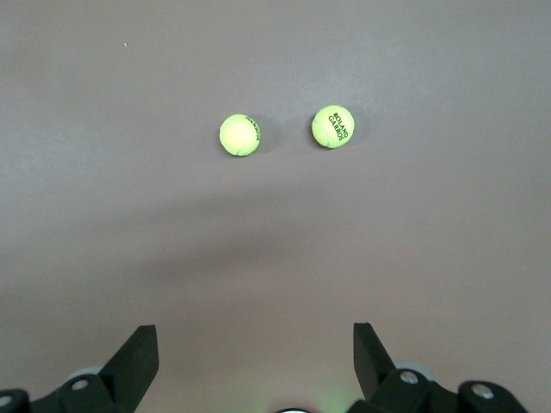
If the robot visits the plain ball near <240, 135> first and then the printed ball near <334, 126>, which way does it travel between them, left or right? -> right
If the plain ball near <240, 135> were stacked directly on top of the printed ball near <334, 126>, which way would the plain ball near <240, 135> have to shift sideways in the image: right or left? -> right
